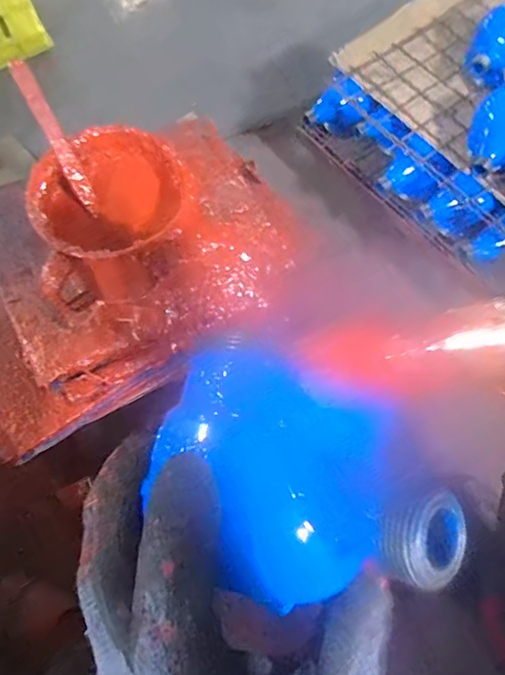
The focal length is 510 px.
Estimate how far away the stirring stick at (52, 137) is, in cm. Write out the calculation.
Opposite edges: (16, 60), (96, 215)
Actual span ~ 15.3 cm
Apparent span = sqrt((96 - 16)**2 + (215 - 60)**2) = 174 px
Depth = focal length * actual span / apparent span = 510 * 15.3 / 174 = 44.8 cm
